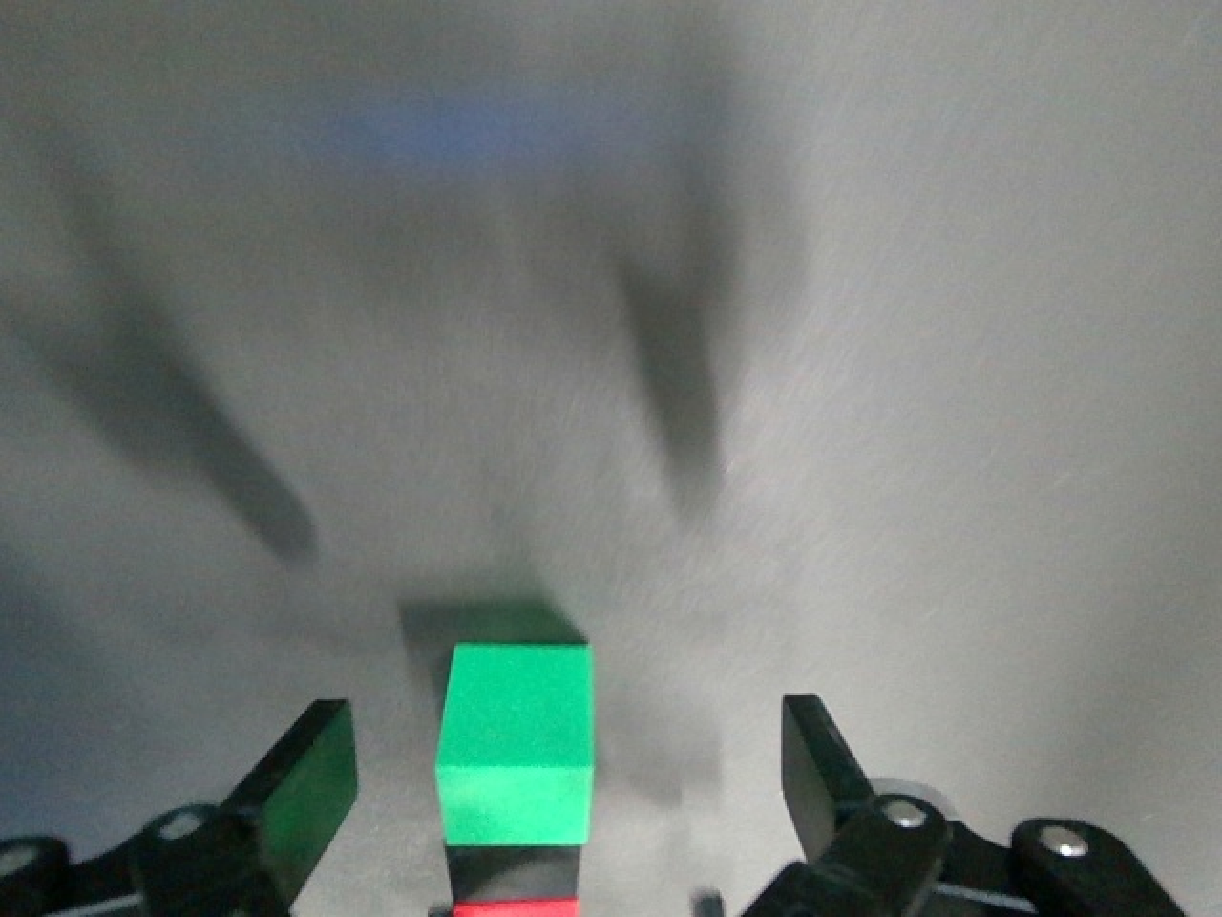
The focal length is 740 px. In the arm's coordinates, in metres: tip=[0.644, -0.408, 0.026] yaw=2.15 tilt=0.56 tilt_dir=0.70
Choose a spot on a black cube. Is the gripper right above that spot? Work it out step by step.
Black cube: pixel (512, 877)
Where the gripper would land: (570, 746)
Error right in the image ≈ -0.017 m
Error up in the image ≈ -0.042 m
Image right, in the arm's axes = (cos(yaw), sin(yaw)) = (cos(2.15), sin(2.15)) = (-0.547, 0.837)
Image up, in the arm's axes = (-sin(yaw), cos(yaw)) = (-0.837, -0.547)
Move = error right × image right + error up × image up = -0.017 × (-0.547, 0.837) + (-0.042) × (-0.837, -0.547) = (0.044, 0.009) m
Goal = tip + move = (0.644, -0.408) + (0.044, 0.009) = (0.688, -0.399) m
Length of the move = √(0.044² + 0.009²) = 0.045 m
Lined up (within 0.02 m)? 0.045 ≥ 0.02, so no
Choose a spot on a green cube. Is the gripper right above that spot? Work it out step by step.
Green cube: pixel (518, 767)
Where the gripper would land: (570, 746)
Error right in the image ≈ -0.011 m
Error up in the image ≈ 0.009 m (measured parallel to the ground, though from here the point appears below the landing spot)
Image right, in the arm's axes = (cos(yaw), sin(yaw)) = (cos(2.15), sin(2.15)) = (-0.547, 0.837)
Image up, in the arm's axes = (-sin(yaw), cos(yaw)) = (-0.837, -0.547)
Move = error right × image right + error up × image up = -0.011 × (-0.547, 0.837) + 0.009 × (-0.837, -0.547) = (-0.002, -0.014) m
Goal = tip + move = (0.644, -0.408) + (-0.002, -0.014) = (0.642, -0.422) m
Length of the move = √((-0.002)² + (-0.014)²) = 0.014 m
Lined up (within 0.02 m)? 0.014 < 0.02, so yes
